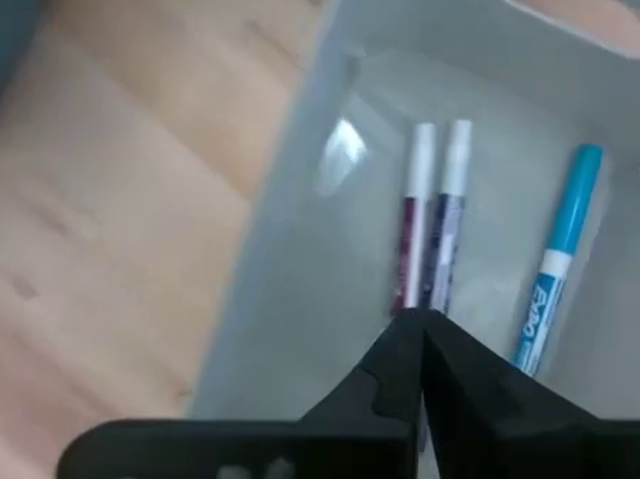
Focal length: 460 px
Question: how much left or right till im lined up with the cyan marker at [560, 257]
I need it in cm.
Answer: Right: 7 centimetres

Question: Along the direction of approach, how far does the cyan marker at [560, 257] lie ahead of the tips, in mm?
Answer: Around 81 millimetres

